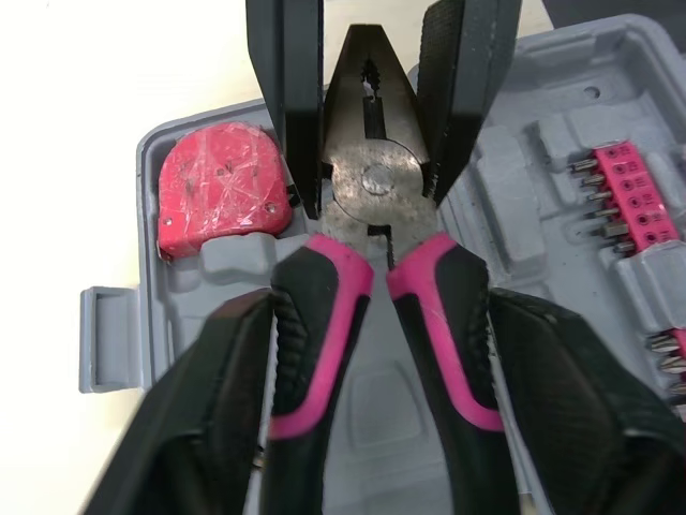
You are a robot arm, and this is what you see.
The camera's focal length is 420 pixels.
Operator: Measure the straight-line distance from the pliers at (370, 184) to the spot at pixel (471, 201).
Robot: 9.5 cm
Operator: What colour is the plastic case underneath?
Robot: Grey
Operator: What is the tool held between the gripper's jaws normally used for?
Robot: Gripping, bending and cutting wire
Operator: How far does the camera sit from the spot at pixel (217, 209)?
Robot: 17.9 cm
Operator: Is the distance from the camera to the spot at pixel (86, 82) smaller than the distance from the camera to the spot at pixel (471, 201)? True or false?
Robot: false
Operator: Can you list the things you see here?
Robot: I see a pair of pliers, a tape measure, some screwdriver bits in holders and a plastic tool case.
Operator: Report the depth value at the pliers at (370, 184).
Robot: 9.5 cm
